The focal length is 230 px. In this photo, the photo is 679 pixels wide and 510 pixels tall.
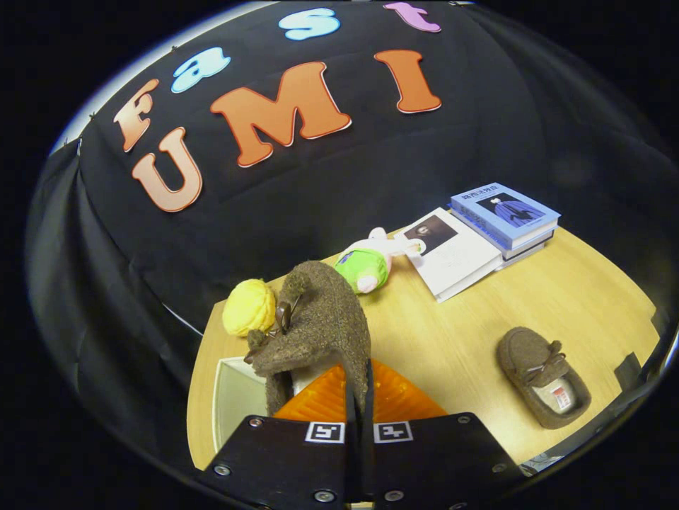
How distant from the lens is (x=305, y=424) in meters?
0.062

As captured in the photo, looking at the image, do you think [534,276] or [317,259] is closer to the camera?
[534,276]

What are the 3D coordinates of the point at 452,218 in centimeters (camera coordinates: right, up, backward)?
(29.2, 11.3, -54.9)

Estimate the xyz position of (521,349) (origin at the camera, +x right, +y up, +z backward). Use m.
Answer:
(0.250, -0.149, -0.221)

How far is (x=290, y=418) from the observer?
7.3cm

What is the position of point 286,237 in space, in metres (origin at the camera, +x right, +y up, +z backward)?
(-0.189, 0.071, -0.801)

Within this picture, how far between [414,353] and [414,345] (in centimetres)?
1.9

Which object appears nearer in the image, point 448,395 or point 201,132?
point 448,395

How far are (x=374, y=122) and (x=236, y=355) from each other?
0.873 meters

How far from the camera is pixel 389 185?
2.356ft

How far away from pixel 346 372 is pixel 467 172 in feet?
2.757

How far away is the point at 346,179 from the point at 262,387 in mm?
671

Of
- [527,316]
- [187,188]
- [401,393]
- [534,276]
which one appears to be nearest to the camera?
[401,393]

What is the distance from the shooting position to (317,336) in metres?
0.135

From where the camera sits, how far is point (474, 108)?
539mm

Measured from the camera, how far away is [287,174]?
674 millimetres

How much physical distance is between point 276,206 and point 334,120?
0.362m

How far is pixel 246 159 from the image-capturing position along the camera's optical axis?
63.0 centimetres

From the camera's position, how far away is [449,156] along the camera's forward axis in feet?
2.166

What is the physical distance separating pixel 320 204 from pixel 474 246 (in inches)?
19.44

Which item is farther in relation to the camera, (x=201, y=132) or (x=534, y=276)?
(x=201, y=132)

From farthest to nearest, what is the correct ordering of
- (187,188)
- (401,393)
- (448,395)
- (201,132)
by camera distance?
(187,188) > (201,132) > (448,395) > (401,393)

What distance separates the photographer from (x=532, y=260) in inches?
15.98
